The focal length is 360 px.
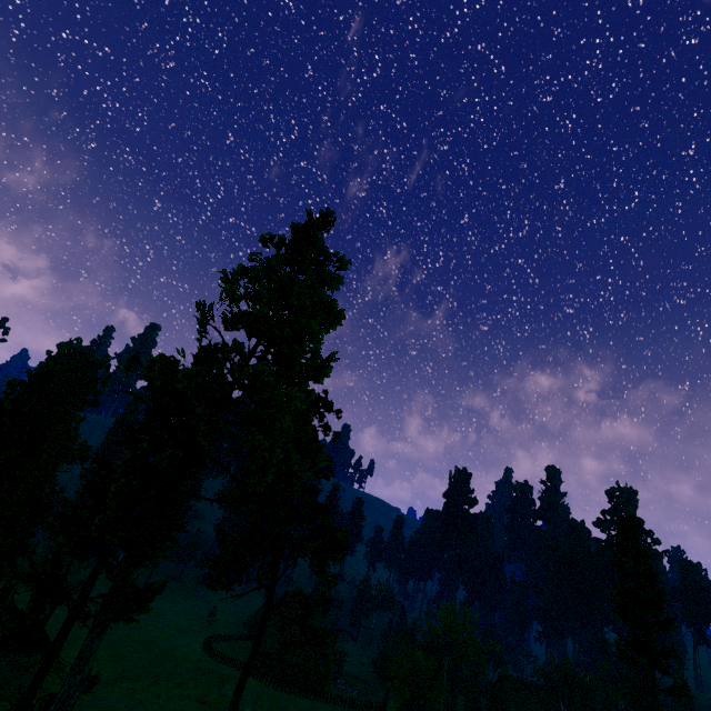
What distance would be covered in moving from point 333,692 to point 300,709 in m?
16.9

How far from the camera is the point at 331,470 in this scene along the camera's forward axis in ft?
97.7

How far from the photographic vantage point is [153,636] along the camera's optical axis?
5891 centimetres

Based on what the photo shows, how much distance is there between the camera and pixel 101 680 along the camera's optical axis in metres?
42.0

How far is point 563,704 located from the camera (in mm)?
66688

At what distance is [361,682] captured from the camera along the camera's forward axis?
68.8 meters

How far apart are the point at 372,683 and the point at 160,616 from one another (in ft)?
141

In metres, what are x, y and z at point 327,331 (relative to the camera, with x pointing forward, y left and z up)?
(29.41, 2.34, 1.98)

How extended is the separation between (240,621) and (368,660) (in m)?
29.5

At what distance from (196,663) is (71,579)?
3638cm

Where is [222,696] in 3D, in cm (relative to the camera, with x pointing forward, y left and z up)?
(4466, 1668, -4277)

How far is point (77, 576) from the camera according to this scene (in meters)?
68.6

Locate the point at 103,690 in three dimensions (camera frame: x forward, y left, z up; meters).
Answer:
(39.97, 28.29, -37.66)

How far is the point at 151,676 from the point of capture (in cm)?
4522

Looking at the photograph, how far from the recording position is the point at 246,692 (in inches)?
1831

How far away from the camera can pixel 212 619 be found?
246ft
